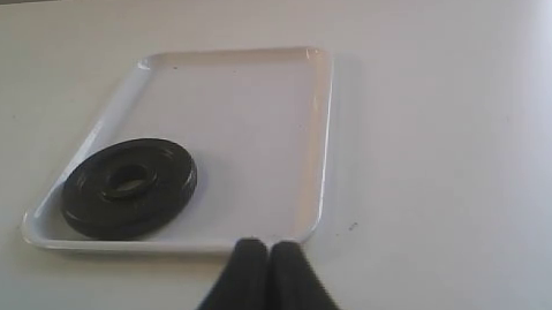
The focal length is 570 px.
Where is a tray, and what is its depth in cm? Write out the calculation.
Position in the image: (248, 111)
Opposite edges: (76, 150), (325, 150)
Size in pixels = 325 - 76 = 249 px
True size ≈ 19.8 cm
Depth = focal length * true size / size in pixels = 570 * 19.8 / 249 = 45.3 cm
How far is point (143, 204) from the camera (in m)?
0.381
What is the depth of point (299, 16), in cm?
61.3
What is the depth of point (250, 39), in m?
0.585
